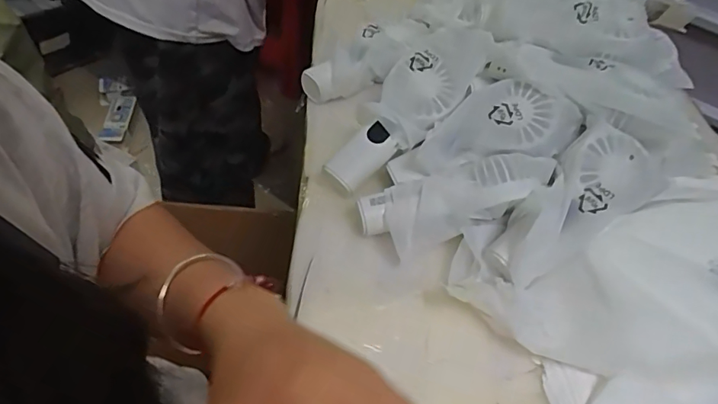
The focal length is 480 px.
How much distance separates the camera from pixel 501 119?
0.37 m

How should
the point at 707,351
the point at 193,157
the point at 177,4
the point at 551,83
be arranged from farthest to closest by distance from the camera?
the point at 193,157, the point at 177,4, the point at 551,83, the point at 707,351

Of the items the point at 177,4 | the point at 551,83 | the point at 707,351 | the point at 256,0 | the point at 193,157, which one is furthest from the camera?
the point at 193,157

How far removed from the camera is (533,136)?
36.4 centimetres

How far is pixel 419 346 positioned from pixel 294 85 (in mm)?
1273

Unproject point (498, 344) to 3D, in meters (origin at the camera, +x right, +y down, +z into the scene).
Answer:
(0.096, 0.098, 0.331)

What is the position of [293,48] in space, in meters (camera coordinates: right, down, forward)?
(-0.178, -0.415, 1.295)

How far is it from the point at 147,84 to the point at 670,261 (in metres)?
0.74

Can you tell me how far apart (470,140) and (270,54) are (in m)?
1.14

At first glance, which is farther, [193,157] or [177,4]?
[193,157]

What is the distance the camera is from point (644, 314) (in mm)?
309

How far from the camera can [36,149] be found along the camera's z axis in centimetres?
23.9

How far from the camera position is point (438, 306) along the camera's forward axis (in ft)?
1.14

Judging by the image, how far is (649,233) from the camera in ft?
1.10

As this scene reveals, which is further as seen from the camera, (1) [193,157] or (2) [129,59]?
(1) [193,157]

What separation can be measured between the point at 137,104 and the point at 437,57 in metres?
0.58

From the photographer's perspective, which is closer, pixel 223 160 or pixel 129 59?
pixel 129 59

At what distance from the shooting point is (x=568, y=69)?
14.98 inches

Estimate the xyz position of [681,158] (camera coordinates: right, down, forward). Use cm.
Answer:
(26.5, -3.5, 39.4)

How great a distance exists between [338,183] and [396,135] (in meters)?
0.06

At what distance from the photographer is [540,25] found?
390mm

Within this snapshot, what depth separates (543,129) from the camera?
1.196ft

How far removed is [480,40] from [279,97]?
1.24m
